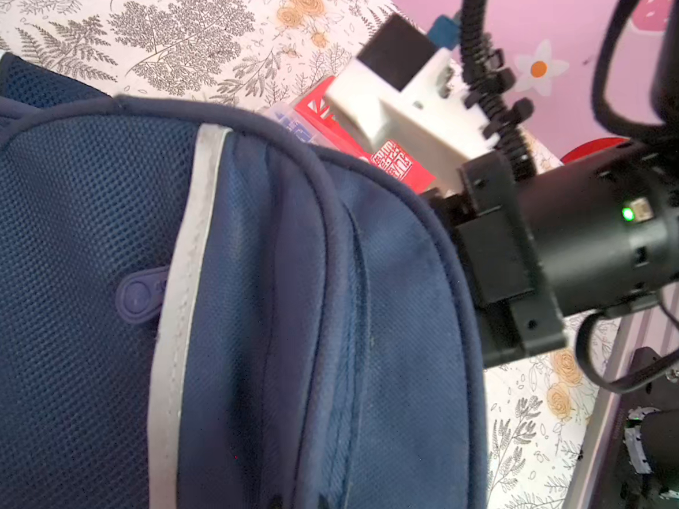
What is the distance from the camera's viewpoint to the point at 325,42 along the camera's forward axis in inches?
17.67

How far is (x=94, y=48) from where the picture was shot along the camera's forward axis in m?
0.326

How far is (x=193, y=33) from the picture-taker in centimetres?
37.8

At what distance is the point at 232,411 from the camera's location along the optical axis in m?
0.100

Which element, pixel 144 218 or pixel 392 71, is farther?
pixel 392 71

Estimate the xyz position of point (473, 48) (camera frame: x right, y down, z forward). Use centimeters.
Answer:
(5.2, -7.6, 17.0)

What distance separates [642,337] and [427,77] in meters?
0.401

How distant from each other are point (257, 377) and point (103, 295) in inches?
2.30

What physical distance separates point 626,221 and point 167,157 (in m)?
0.157

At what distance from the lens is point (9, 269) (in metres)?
0.120

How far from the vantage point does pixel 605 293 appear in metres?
0.153

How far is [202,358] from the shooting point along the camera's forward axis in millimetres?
103

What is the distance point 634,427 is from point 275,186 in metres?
0.410

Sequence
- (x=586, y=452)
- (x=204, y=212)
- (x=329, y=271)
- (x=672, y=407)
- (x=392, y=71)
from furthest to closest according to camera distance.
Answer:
(x=672, y=407) > (x=586, y=452) > (x=392, y=71) > (x=204, y=212) > (x=329, y=271)

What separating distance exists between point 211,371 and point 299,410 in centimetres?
3.5

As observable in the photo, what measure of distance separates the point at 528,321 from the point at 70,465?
0.151 metres

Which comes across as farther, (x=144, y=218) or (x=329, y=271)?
(x=144, y=218)

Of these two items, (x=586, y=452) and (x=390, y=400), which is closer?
(x=390, y=400)

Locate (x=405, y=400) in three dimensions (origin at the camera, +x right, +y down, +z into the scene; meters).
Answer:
(0.017, 0.037, 0.101)

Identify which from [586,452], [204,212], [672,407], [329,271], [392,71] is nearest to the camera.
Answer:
[329,271]

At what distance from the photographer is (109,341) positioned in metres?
0.113

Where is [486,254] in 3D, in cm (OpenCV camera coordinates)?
(4.7, 0.1, 13.3)

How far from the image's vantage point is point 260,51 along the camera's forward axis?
1.323 ft
